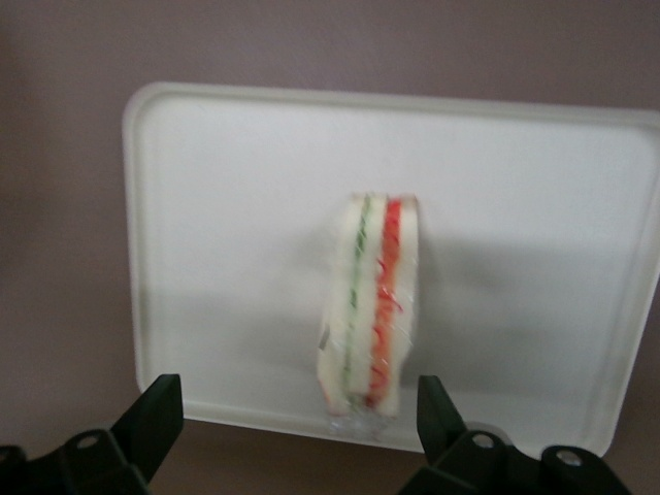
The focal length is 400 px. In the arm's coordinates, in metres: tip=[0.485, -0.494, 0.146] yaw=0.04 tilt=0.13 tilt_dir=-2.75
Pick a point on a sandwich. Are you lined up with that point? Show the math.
Sandwich: at (371, 304)
Going straight down, the gripper lands at: (327, 315)
Gap right in the picture ≈ 0.026 m
Gap up in the picture ≈ 0.007 m
Picture right, in the arm's axes = (cos(yaw), sin(yaw)) = (cos(0.04), sin(0.04)) = (0.999, 0.040)
Picture up, in the arm's axes = (-sin(yaw), cos(yaw)) = (-0.040, 0.999)
Move = gap right · picture right + gap up · picture up = 0.026 · (0.999, 0.040) + 0.007 · (-0.040, 0.999) = (0.026, 0.008) m
Target = tip + move = (0.485, -0.494) + (0.026, 0.008) = (0.511, -0.486) m
Distance to move = √(0.026² + 0.008²) = 0.027 m
Lined up (within 0.02 m)? 0.027 ≥ 0.02, so no
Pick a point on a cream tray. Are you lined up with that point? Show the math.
Cream tray: at (227, 206)
Going straight down, the gripper lands at: (327, 315)
Gap right in the picture ≈ -0.085 m
Gap up in the picture ≈ 0.056 m
Picture right, in the arm's axes = (cos(yaw), sin(yaw)) = (cos(0.04), sin(0.04)) = (0.999, 0.040)
Picture up, in the arm's axes = (-sin(yaw), cos(yaw)) = (-0.040, 0.999)
Move = gap right · picture right + gap up · picture up = -0.085 · (0.999, 0.040) + 0.056 · (-0.040, 0.999) = (-0.087, 0.053) m
Target = tip + move = (0.485, -0.494) + (-0.087, 0.053) = (0.398, -0.441) m
Distance to move = √((-0.087)² + 0.053²) = 0.102 m
Lined up (within 0.02 m)? 0.102 ≥ 0.02, so no
